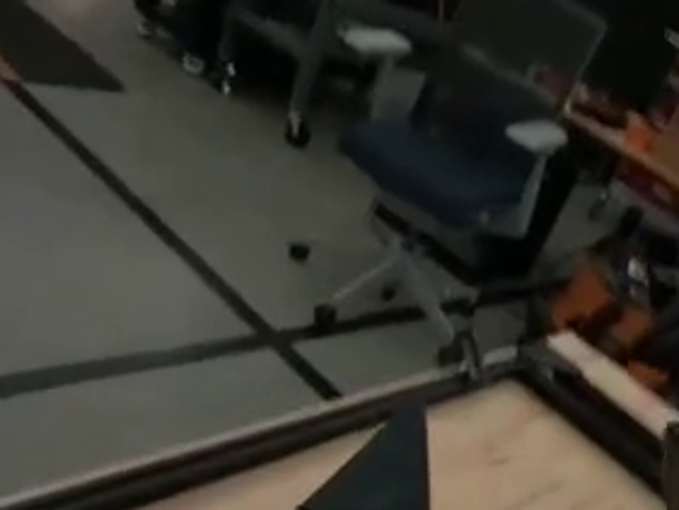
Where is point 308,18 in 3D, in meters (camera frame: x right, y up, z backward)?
(-0.130, 1.189, -4.217)

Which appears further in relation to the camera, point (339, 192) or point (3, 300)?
point (339, 192)

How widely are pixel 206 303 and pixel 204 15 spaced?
2.318m

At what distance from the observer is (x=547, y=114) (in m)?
2.661

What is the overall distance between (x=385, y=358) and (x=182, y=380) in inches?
26.56

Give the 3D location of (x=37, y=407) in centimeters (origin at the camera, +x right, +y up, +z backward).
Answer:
(-64.0, -33.8, -185.9)

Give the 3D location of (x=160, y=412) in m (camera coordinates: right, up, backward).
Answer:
(-0.411, -0.377, -1.963)

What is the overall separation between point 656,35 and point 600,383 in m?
3.979

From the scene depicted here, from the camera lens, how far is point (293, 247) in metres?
2.964

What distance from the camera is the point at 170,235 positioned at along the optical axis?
2.755 m

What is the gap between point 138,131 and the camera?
3.430 m

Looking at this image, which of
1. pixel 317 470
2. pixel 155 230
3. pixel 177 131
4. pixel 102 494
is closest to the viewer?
pixel 102 494

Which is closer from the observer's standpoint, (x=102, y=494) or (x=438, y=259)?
(x=102, y=494)

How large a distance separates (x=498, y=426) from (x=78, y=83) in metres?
3.273

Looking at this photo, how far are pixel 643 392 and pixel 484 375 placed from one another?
25.6cm

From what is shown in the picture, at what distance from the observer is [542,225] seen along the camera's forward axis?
10.508ft

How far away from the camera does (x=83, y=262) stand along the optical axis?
2.450 metres

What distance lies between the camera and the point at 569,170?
2958 millimetres

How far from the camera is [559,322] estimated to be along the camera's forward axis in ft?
9.119

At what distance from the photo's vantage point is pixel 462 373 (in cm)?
78.6

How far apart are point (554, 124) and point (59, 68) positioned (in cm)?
224.8

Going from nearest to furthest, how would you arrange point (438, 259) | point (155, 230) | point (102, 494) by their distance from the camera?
point (102, 494)
point (155, 230)
point (438, 259)

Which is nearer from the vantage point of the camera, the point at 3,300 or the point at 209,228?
the point at 3,300
